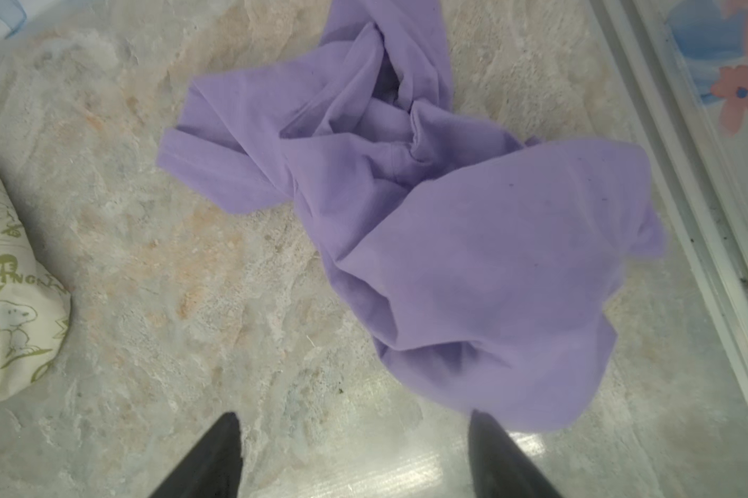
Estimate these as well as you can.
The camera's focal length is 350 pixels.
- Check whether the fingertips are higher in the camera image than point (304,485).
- Yes.
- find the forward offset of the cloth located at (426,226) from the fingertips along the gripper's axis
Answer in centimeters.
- Close to 11.4 centimeters.
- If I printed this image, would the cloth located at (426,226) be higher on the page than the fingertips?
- Yes.
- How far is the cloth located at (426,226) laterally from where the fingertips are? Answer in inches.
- Approximately 1.6 inches right.
